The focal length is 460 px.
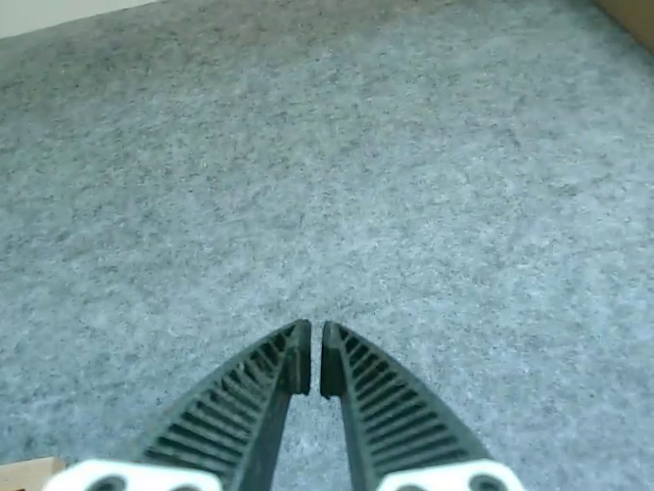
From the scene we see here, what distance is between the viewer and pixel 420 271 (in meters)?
0.216

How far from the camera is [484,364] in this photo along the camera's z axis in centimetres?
19.1

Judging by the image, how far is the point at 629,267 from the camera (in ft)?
0.682

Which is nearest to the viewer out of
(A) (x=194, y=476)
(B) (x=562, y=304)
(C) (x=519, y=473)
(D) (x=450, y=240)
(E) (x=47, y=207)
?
(A) (x=194, y=476)

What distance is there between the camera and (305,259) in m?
0.225

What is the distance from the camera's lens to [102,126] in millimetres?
288

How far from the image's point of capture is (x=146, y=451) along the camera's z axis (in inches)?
3.15

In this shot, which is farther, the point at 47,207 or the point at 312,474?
the point at 47,207

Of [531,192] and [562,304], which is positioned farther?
[531,192]

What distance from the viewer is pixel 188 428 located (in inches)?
3.35

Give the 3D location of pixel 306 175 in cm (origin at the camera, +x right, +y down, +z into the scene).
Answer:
(-1.9, -3.9, 25.3)

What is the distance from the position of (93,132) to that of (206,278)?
137 mm

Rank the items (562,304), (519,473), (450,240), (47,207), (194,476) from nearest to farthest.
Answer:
(194,476), (519,473), (562,304), (450,240), (47,207)

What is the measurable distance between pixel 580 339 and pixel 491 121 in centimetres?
13.0

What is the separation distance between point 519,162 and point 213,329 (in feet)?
0.581

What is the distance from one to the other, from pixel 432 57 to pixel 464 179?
3.95 inches

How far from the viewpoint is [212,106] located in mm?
289

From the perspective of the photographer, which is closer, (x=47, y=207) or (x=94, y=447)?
(x=94, y=447)

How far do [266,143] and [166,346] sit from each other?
0.126 metres

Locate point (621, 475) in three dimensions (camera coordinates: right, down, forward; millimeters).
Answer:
(101, 82, 165)

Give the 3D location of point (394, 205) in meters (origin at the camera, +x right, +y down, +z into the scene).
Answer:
(0.028, -0.021, 0.237)

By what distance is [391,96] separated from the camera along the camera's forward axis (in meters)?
0.279

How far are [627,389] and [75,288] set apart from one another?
0.249 meters
